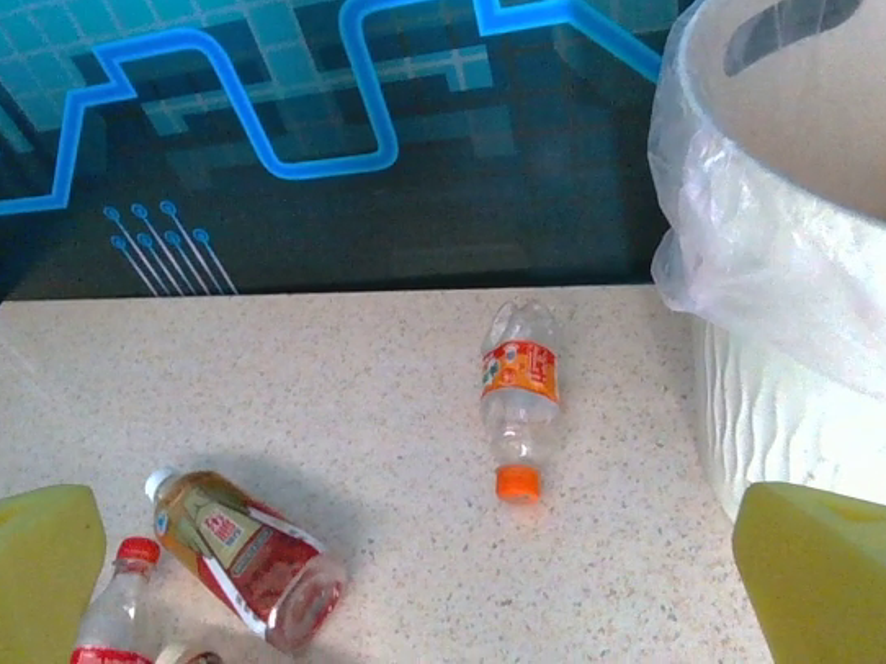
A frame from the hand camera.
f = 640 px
Relative to the bin located at <813, 255>, the orange-capped bottle located at <519, 399> is on the left in the image.
depth from camera, the bin located at <813, 255> vs the orange-capped bottle located at <519, 399>: closer
The vertical direction in the picture that takes the bin located at <813, 255> to the orange-capped bottle located at <519, 399> is down.
